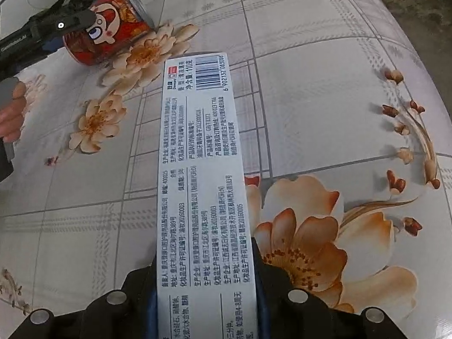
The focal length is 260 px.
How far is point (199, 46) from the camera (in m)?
0.210
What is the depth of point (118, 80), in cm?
24.2
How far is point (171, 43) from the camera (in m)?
0.231
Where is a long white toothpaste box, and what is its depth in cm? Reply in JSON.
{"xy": [200, 176], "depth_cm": 10.0}
